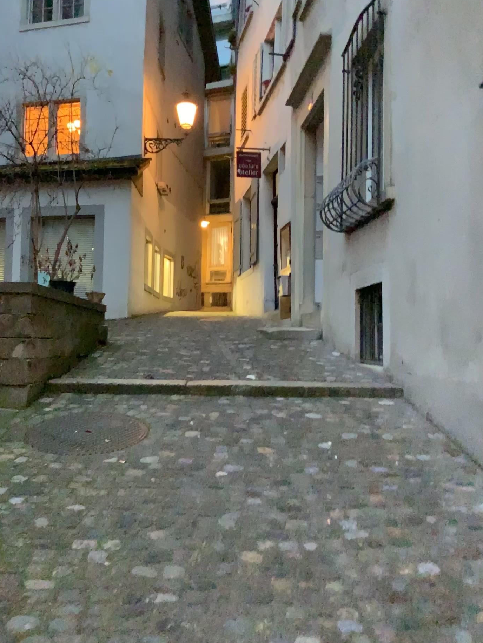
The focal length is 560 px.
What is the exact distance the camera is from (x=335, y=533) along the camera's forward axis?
2.43m

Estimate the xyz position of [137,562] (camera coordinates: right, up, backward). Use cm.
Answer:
(-39, -91, -213)

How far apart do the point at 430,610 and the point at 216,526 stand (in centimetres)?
90

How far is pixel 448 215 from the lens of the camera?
347cm

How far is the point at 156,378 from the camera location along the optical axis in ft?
14.9

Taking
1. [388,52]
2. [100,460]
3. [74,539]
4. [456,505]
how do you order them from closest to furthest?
[74,539] → [456,505] → [100,460] → [388,52]

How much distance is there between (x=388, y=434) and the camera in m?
3.64

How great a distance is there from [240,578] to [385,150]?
380 cm

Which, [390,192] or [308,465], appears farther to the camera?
[390,192]

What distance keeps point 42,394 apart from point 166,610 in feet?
8.29

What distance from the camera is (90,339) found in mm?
4963

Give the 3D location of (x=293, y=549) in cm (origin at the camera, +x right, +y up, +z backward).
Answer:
(21, -93, -230)

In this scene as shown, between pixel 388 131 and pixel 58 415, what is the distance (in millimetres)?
3466

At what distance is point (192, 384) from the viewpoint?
449cm

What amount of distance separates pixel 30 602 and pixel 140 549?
1.51 feet

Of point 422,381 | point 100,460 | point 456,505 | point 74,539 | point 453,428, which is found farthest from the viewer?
point 422,381

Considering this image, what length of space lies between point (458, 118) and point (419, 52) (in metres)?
0.97

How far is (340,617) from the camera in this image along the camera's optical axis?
6.31 ft

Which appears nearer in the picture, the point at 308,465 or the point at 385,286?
the point at 308,465

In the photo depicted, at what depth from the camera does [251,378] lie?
4.70 meters

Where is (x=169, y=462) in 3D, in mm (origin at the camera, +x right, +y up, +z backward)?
(-392, -768, -3047)

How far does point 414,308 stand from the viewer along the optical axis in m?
4.16

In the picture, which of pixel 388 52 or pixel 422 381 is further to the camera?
pixel 388 52
